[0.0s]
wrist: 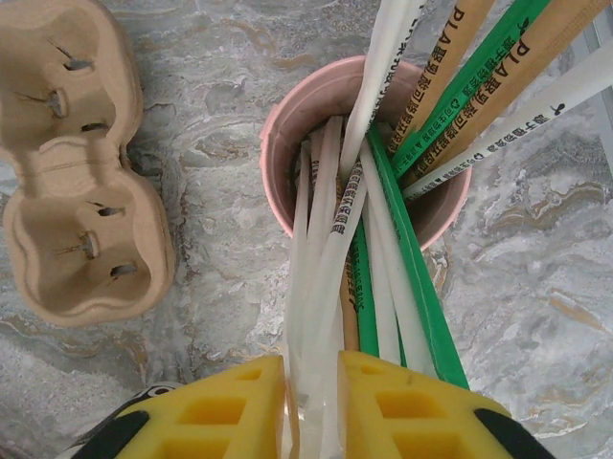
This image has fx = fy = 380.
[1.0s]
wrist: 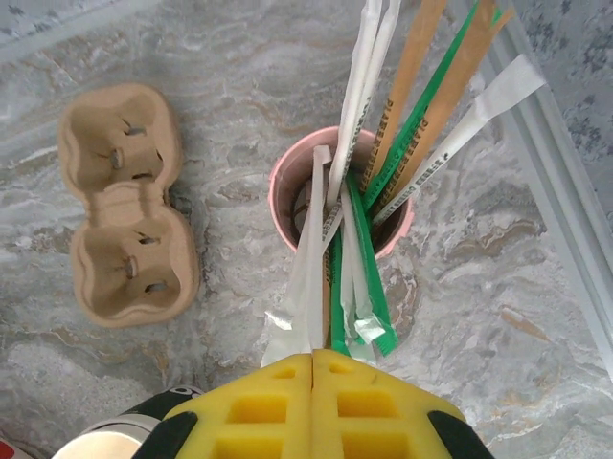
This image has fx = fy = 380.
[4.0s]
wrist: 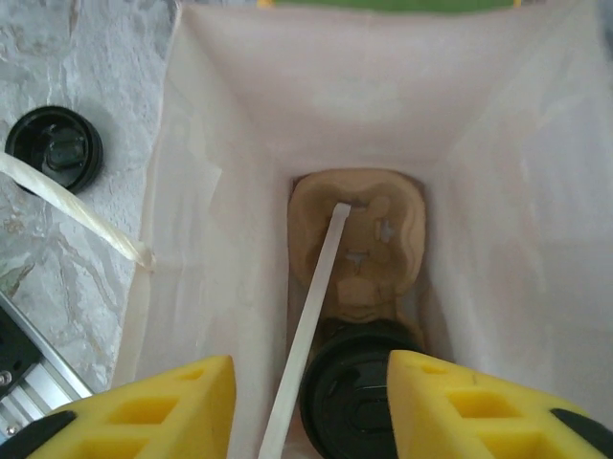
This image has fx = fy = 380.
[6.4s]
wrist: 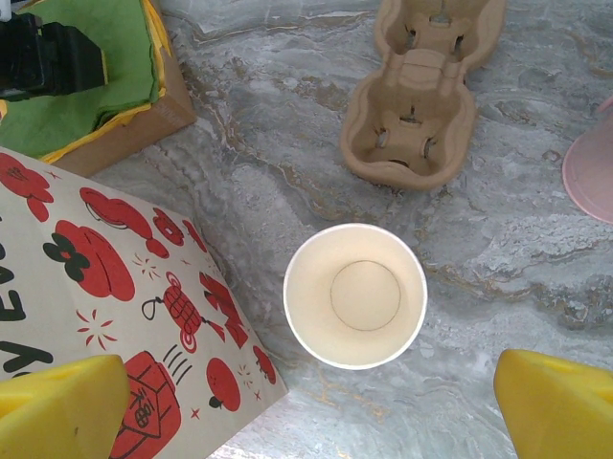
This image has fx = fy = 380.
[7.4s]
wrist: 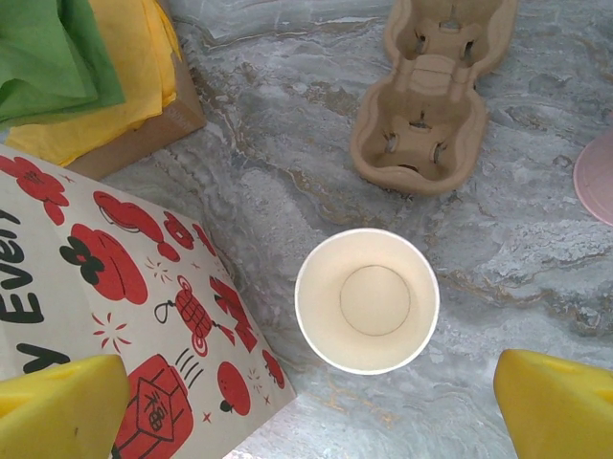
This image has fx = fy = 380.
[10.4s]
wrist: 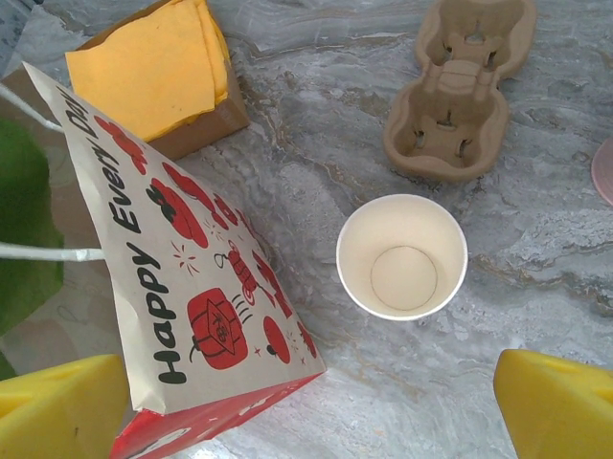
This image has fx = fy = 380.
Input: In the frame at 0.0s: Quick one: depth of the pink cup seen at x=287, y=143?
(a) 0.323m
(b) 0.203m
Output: (b)
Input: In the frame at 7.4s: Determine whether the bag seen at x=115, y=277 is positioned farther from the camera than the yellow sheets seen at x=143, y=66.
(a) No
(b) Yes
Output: (a)
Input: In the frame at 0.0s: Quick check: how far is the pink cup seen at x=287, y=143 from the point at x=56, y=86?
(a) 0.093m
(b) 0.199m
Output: (b)
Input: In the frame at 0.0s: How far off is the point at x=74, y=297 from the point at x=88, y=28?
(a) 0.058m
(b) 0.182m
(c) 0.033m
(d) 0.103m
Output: (b)
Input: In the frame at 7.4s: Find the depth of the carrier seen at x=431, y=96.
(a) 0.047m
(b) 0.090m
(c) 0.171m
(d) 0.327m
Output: (d)
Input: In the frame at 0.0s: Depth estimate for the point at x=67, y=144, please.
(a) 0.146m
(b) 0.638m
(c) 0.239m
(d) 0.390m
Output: (c)
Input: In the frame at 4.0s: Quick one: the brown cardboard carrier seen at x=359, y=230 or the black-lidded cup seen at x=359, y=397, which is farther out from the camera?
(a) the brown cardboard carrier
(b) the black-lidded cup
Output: (a)
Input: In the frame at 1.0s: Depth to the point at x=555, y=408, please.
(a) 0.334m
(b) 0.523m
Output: (a)
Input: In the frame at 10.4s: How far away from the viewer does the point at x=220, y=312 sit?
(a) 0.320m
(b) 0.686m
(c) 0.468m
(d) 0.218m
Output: (d)
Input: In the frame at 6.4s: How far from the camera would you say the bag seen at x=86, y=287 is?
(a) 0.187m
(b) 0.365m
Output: (a)
